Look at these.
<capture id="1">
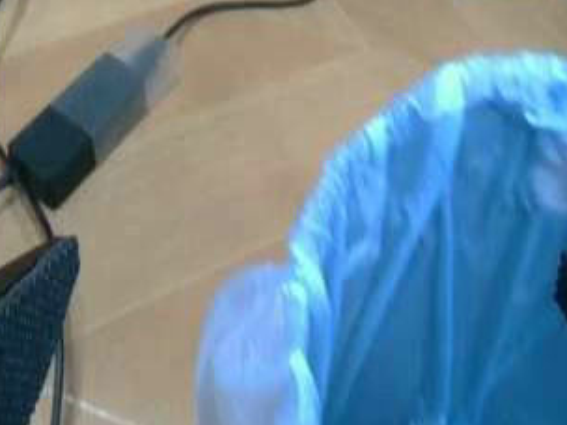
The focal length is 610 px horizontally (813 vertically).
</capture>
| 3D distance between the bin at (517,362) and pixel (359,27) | 16 inches |
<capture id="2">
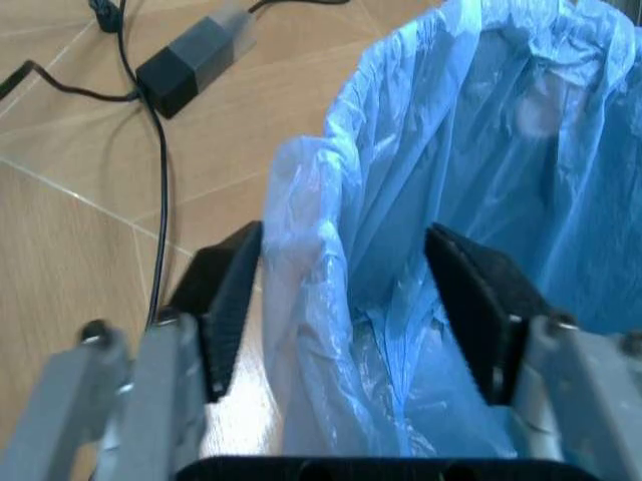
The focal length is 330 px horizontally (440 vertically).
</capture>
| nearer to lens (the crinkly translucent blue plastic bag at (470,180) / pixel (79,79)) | the crinkly translucent blue plastic bag at (470,180) |
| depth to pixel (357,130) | 6 inches |
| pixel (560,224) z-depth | 8 inches |
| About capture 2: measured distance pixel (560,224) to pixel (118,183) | 17 inches |
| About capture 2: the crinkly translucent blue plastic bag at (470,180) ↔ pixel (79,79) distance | 19 inches |
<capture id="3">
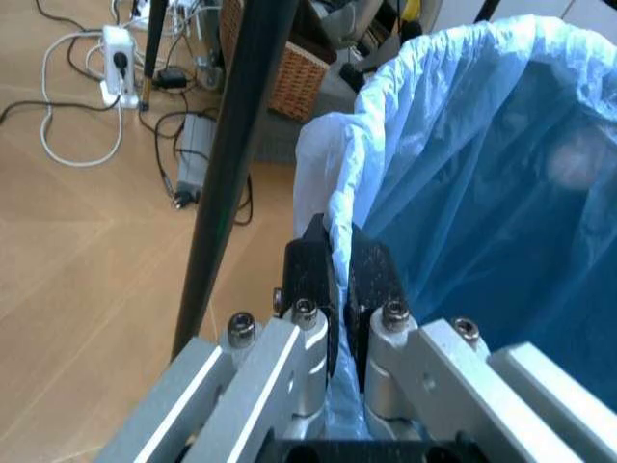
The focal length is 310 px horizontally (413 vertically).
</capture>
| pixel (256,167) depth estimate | 42 inches |
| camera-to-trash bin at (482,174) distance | 7 inches |
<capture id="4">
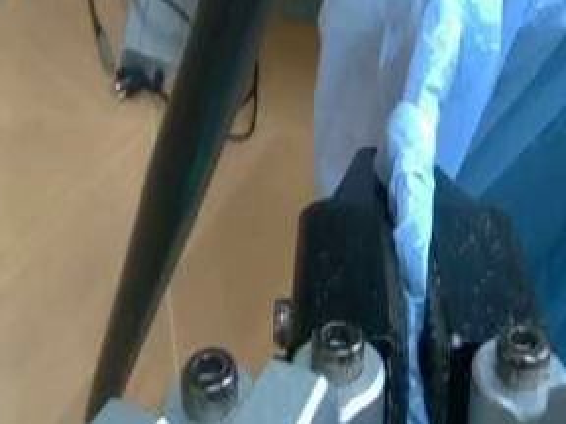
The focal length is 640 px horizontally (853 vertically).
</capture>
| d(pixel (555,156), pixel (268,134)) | 34 inches |
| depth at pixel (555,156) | 8 inches |
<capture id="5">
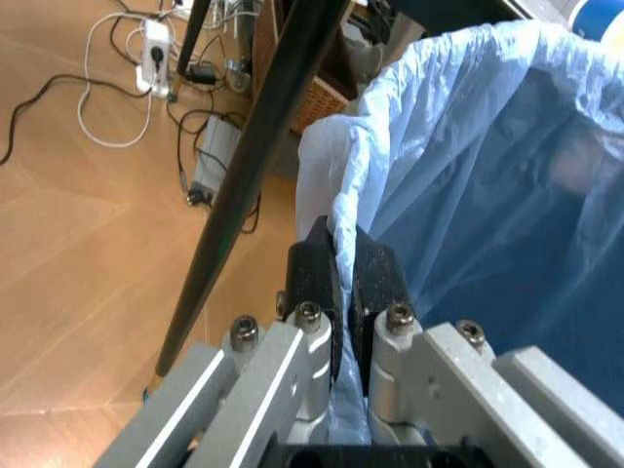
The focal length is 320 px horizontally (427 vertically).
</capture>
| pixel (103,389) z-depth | 26 inches |
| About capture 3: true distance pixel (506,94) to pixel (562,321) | 5 inches |
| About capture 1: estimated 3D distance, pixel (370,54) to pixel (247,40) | 5 inches |
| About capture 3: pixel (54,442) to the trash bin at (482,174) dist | 27 inches |
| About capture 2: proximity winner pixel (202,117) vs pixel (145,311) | pixel (145,311) |
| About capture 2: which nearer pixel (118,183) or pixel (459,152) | pixel (459,152) |
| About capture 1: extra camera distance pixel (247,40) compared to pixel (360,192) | 17 inches |
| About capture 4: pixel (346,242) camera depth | 4 inches |
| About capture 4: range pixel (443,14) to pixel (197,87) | 13 inches |
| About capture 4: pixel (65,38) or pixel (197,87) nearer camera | pixel (197,87) |
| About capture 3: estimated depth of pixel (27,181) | 29 inches |
